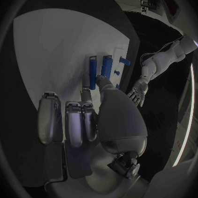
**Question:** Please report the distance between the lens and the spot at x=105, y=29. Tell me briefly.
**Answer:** Roughly 120 mm.

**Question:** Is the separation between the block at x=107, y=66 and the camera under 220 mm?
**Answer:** Yes

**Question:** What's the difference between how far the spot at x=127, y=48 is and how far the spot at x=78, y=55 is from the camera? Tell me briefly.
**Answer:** About 155 mm.

